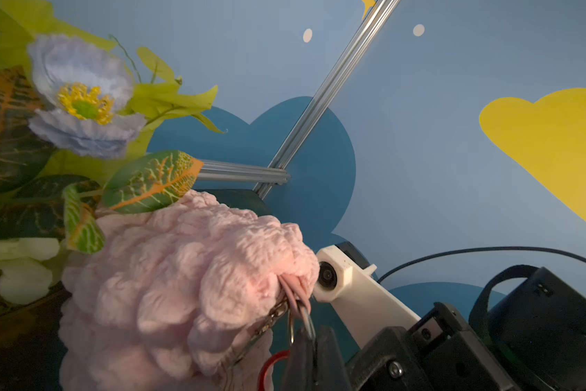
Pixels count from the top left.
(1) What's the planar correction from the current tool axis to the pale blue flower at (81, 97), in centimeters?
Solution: Left: 12.0 centimeters; up: 7.9 centimeters
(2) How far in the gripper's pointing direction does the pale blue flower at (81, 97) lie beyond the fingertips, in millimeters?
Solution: 65 millimeters
